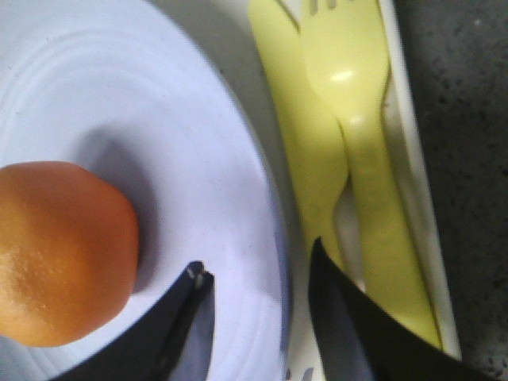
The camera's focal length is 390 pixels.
What's the sideways correction so the jaws line up with the orange?
Measured left/right from the fingertips, the orange sits 6.6 centimetres to the left.

Tool tip moves 1 centimetre along its heading. Still short of the orange afterwards?
yes

Q: lateral offset of the plate near [108, 90] from the end effector's fingertips.
The off-center distance of the plate near [108, 90] from the gripper centerline is 6.8 centimetres to the left.

